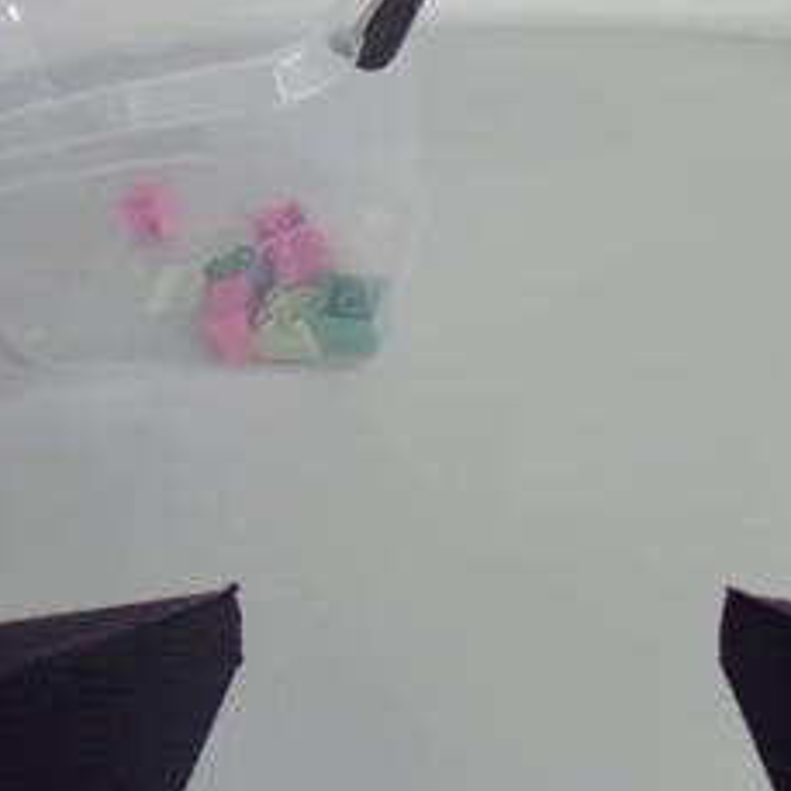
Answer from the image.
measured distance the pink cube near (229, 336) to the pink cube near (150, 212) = 91 mm
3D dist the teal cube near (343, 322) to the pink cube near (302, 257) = 47 mm
